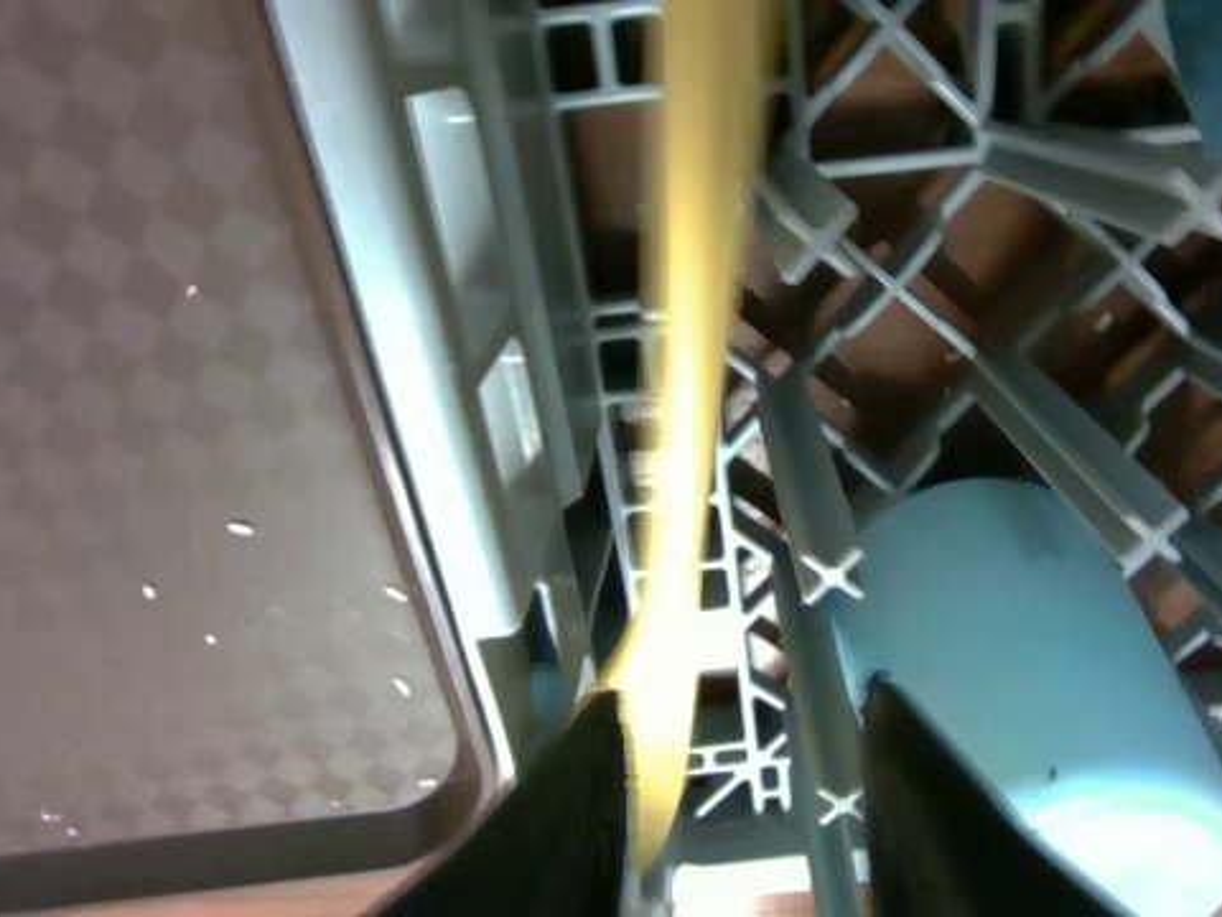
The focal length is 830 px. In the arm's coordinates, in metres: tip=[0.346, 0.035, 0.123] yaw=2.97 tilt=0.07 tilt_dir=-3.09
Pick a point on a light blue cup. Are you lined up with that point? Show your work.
Light blue cup: pixel (996, 622)
Going straight down, the gripper lands at: (692, 390)
Gap right in the image ≈ 0.059 m
Gap up in the image ≈ -0.027 m
Image right, in the arm's axes = (cos(yaw), sin(yaw)) = (cos(2.97), sin(2.97)) = (-0.985, 0.171)
Image up, in the arm's axes = (-sin(yaw), cos(yaw)) = (-0.171, -0.985)
Move = gap right × image right + gap up × image up = 0.059 × (-0.985, 0.171) + (-0.027) × (-0.171, -0.985) = (-0.053, 0.037) m
Target = tip + move = (0.346, 0.035) + (-0.053, 0.037) = (0.293, 0.072) m
Distance to move = √((-0.053)² + 0.037²) = 0.065 m
Lined up (within 0.02 m)? 0.065 ≥ 0.02, so no
